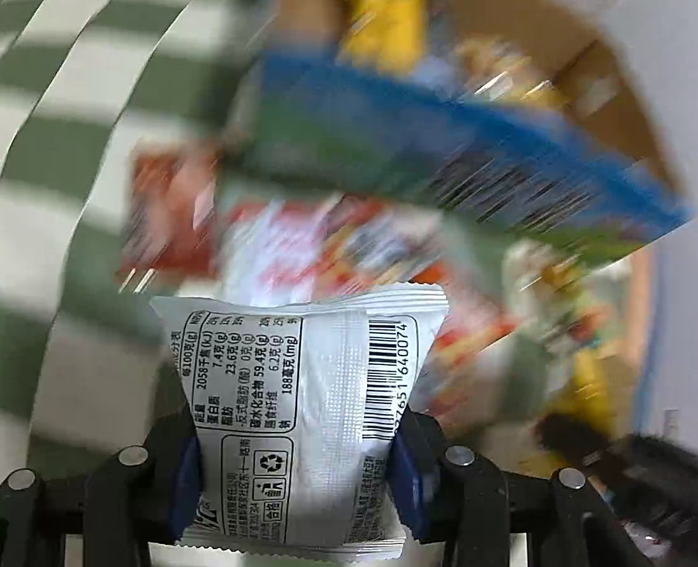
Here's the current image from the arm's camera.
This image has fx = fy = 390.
In the real scene, pixel (x=298, y=313) and pixel (x=482, y=313) are separated by 19.3 cm, point to point.
The distance separating pixel (x=420, y=337) and pixel (x=211, y=221) is roughly 17.4 cm.
Seen from the camera, pixel (x=211, y=221) lies at a depth of 22.9 cm.
The image puts pixel (x=18, y=2) at a depth of 19.7 cm.
The range from the camera to pixel (x=498, y=390) is 26.1 cm.
The front-to-back separation from pixel (x=420, y=337) back to pixel (x=479, y=209) is 17.9 cm.
Of the two, pixel (x=298, y=313) and pixel (x=482, y=313), the farther is pixel (x=482, y=313).
